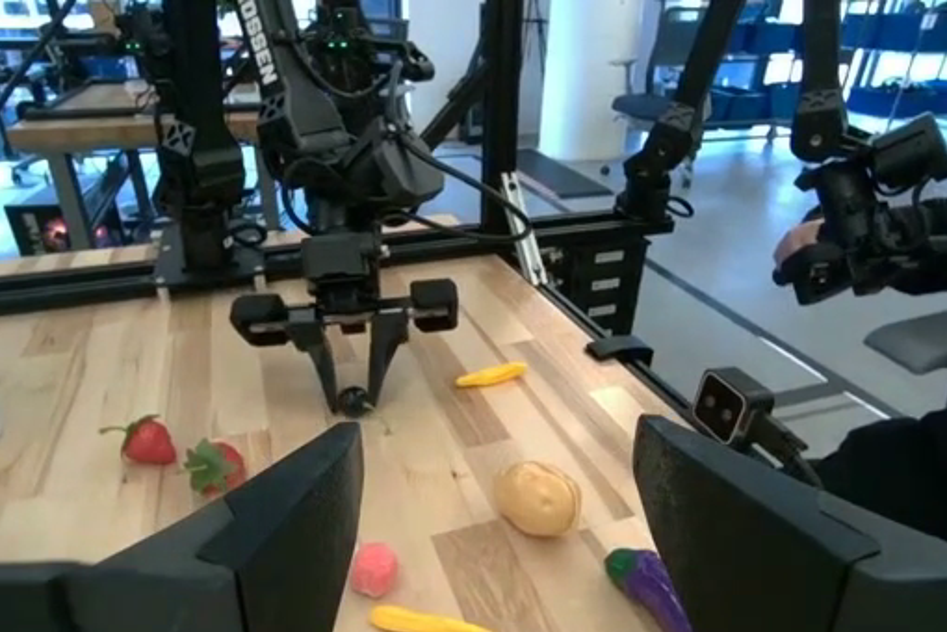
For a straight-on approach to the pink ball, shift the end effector 48 mm left and 177 mm down.
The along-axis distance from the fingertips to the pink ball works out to 177 mm.
